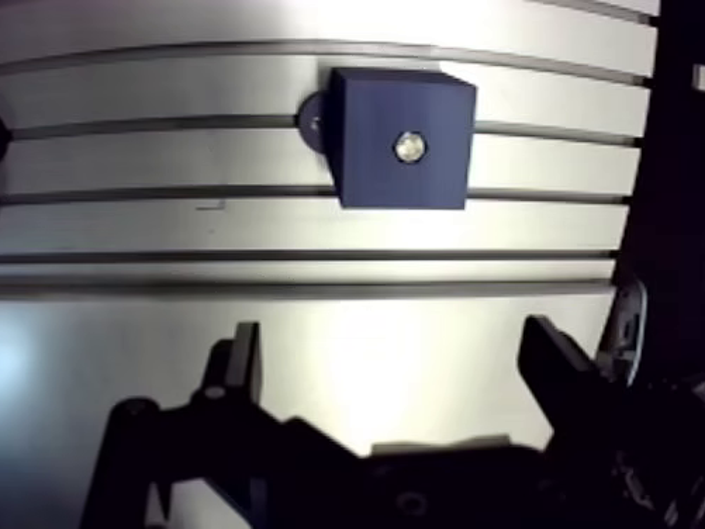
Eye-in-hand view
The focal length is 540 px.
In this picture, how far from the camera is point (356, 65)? ~338 mm.
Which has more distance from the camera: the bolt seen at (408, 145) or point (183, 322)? Point (183, 322).
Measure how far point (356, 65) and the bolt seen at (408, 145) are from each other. ~82 mm.
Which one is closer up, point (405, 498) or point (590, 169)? Point (405, 498).
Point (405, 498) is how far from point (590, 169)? ~375 mm.
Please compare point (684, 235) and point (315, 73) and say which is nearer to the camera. Point (315, 73).
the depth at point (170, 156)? ~349 mm.
